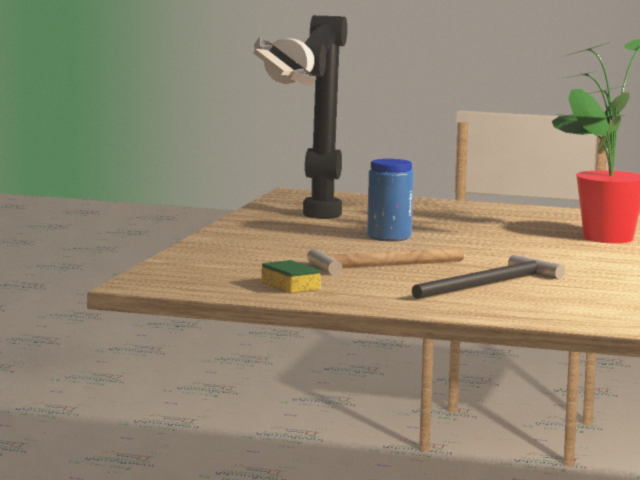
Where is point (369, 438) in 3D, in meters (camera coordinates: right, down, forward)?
(0.132, 0.531, 5.070)

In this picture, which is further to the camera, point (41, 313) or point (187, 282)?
point (41, 313)

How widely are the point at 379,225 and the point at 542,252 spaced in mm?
320

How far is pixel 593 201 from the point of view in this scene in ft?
12.13

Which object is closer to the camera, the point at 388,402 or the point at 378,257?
the point at 378,257

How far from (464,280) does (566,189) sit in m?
1.93

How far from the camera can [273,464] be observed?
4834mm

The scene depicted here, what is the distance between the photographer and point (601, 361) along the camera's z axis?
19.389 ft

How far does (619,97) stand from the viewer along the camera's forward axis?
12.030 ft

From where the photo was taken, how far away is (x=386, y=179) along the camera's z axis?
3655 millimetres

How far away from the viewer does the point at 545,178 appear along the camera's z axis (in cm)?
514.9

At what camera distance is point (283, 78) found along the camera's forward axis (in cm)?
352.9

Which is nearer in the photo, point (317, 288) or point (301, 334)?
point (317, 288)

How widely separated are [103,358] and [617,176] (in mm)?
2479

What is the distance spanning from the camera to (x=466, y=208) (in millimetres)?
4053

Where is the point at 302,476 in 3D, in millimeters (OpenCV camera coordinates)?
(-44, 592, 4745)

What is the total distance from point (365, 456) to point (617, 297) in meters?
1.77
